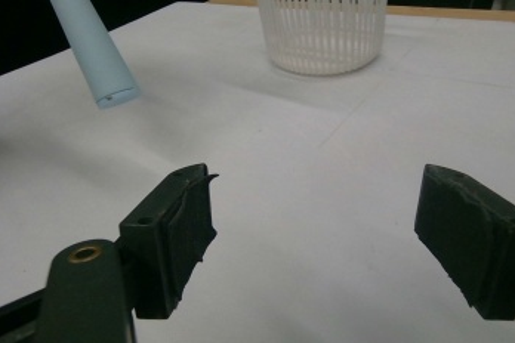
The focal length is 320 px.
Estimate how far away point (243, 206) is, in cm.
20.8
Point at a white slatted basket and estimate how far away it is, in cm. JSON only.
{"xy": [324, 33], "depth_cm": 28.8}
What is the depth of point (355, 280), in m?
0.159
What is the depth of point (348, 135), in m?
0.246
